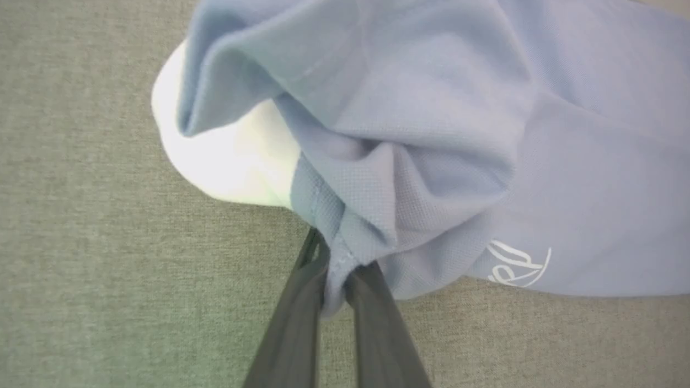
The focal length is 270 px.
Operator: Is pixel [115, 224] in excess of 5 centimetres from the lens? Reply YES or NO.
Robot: YES
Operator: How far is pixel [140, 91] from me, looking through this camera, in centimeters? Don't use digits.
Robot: twelve centimetres
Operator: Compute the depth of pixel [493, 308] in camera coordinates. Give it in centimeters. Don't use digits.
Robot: thirteen centimetres
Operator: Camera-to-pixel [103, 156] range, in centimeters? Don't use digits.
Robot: eleven centimetres
